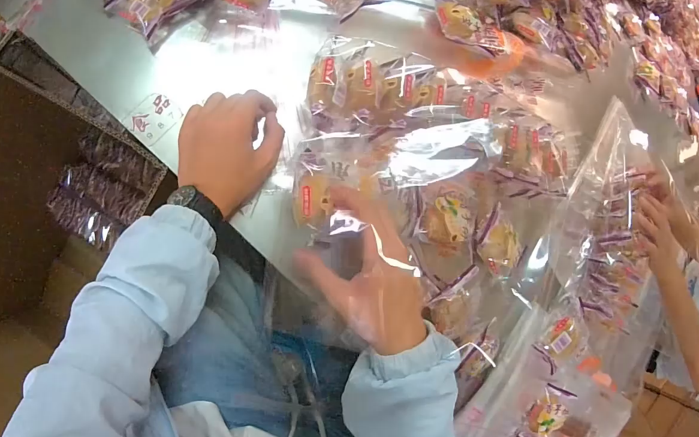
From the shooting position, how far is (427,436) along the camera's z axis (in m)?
0.297

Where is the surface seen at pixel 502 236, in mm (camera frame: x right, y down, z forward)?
(184, 17, 415)

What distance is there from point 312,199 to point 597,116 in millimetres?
565

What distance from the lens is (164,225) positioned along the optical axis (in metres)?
0.266

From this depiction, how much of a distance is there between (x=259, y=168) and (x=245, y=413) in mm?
300

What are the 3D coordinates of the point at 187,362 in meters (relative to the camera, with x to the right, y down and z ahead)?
(-0.205, 0.181, 0.411)

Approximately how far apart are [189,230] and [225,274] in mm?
212

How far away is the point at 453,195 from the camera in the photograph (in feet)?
1.406

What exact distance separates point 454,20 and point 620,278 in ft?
1.412

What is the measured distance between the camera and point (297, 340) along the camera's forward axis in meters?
0.479

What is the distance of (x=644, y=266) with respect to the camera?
1.889 ft

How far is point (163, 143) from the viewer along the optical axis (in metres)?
0.351

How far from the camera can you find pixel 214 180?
317 mm

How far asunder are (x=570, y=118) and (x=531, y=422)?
46.7cm

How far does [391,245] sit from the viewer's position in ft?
1.272

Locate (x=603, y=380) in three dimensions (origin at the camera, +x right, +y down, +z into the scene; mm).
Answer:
(436, 245, 462)

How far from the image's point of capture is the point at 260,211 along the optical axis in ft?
1.246
